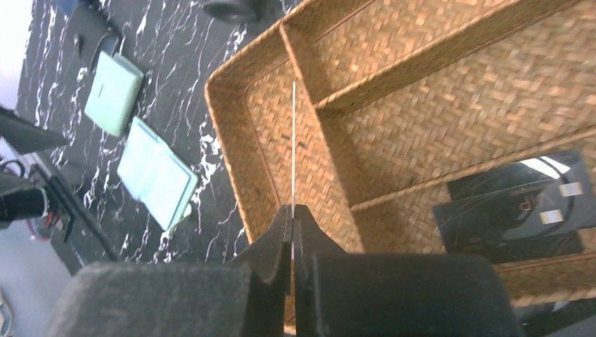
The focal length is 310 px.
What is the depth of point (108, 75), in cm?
44.0
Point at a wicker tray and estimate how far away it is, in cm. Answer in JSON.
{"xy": [448, 83], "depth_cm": 24.3}
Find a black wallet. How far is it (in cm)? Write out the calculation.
Position in the image: (95, 38)
Edge pixels: (74, 46), (106, 20)
Apparent size = sqrt((106 - 74)**2 + (46 - 20)**2) = 41 px
Actual size ~ 6.5 cm
Depth = focal length * actual size / apparent size = 310 * 6.5 / 41 = 49.1 cm
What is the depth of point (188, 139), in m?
0.405
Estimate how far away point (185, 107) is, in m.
0.404
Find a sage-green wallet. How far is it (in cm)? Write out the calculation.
Position in the image: (119, 75)
Edge pixels: (101, 127), (124, 57)
Apparent size = sqrt((124 - 101)**2 + (127 - 57)**2) = 74 px
Actual size ~ 11.1 cm
Depth = focal length * actual size / apparent size = 310 * 11.1 / 74 = 46.5 cm
